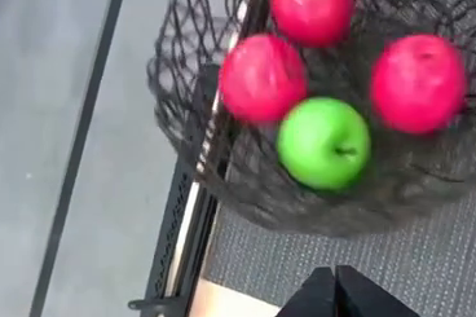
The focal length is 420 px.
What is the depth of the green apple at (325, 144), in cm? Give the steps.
Physical span ≈ 8.6 cm
Edges: (286, 118), (361, 168)
Span in pixels = √((361 − 286)² + (168 − 118)²) = 90 px
Distance = focal length × physical span ÷ span in pixels = 420 × 8.6 ÷ 90 = 40.1 cm
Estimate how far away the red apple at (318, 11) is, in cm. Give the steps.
Physical span ≈ 7.7 cm
Edges: (272, 11), (352, 11)
Span in pixels = 352 − 272 = 80 px
Distance = focal length × physical span ÷ span in pixels = 420 × 7.7 ÷ 80 = 40.4 cm
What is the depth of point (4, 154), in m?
2.211
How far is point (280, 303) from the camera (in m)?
0.468
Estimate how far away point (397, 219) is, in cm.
42.3
